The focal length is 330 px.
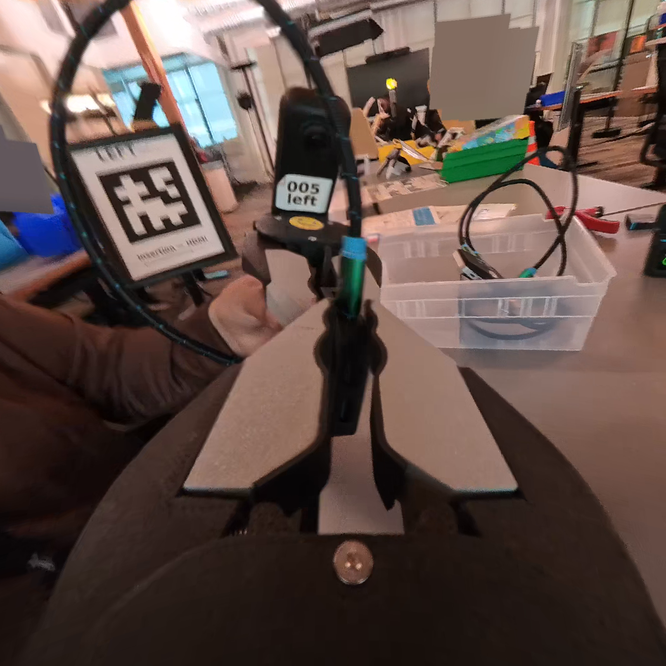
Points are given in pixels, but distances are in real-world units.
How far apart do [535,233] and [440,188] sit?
77.6 centimetres

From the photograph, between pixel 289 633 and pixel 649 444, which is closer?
pixel 289 633

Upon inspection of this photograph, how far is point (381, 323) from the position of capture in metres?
0.115

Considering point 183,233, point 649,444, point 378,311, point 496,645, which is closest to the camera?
point 496,645

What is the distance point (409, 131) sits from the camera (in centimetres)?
412.1

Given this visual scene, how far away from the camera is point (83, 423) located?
0.354m

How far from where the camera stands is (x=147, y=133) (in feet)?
2.391

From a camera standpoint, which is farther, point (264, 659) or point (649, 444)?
point (649, 444)

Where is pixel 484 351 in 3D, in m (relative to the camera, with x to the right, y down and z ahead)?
(0.193, 0.023, 0.406)

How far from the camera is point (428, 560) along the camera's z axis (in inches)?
1.94

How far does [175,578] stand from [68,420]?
37.5cm

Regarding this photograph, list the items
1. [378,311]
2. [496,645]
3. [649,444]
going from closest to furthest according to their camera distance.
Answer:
[496,645] → [378,311] → [649,444]

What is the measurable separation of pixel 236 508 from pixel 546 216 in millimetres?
870

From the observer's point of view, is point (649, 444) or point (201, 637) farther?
point (649, 444)

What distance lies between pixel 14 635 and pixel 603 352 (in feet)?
1.846

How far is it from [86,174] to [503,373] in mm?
843

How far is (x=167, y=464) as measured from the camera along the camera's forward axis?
0.230ft

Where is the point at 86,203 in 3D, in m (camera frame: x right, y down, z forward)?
(-0.491, -0.261, 0.702)

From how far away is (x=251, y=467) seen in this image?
0.225 feet

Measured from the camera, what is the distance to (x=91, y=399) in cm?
39.6

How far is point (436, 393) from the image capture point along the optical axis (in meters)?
0.085

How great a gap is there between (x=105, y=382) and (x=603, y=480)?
1.653 feet

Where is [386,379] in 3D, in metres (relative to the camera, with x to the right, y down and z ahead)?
(0.015, 0.013, 0.090)
